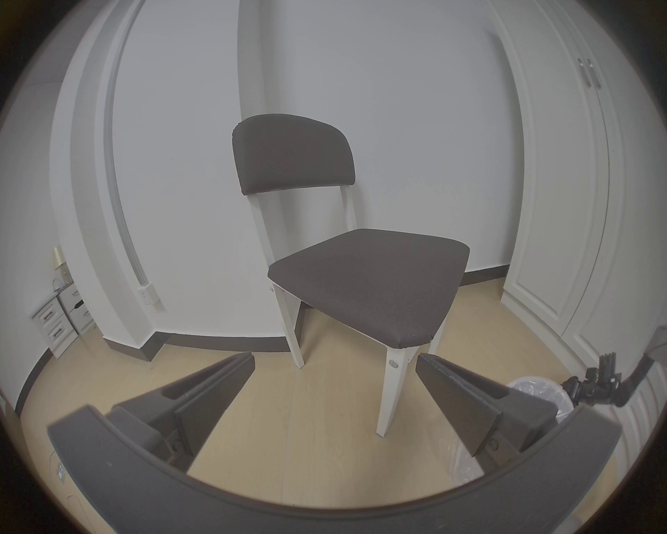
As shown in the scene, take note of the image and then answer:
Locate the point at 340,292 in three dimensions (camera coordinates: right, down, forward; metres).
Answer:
(0.012, 0.038, 0.271)

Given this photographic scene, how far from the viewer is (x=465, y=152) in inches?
24.81

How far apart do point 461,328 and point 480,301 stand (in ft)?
0.875

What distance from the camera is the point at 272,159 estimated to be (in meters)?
0.366

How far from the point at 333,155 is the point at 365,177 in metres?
0.246

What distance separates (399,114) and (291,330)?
0.923 meters

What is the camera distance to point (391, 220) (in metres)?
0.772

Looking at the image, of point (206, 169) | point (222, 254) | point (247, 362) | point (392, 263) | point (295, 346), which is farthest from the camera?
point (295, 346)

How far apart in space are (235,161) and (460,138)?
0.917 metres

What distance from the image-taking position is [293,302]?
0.748 m

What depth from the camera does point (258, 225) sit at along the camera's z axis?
15.77 inches

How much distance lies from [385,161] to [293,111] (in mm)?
426

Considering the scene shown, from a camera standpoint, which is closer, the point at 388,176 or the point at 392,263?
the point at 392,263

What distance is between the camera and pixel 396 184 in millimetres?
705

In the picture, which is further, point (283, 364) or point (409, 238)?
point (283, 364)

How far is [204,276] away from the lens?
21.64 inches

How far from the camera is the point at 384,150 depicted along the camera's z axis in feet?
2.115

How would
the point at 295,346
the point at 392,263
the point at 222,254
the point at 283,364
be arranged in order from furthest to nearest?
1. the point at 283,364
2. the point at 295,346
3. the point at 222,254
4. the point at 392,263

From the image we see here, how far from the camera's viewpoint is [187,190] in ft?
1.405

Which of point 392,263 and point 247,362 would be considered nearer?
point 247,362

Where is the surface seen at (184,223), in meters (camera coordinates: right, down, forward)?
(-0.483, -0.142, 0.470)

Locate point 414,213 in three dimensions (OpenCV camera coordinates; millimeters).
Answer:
(371, -248, 760)

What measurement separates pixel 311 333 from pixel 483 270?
1062 mm
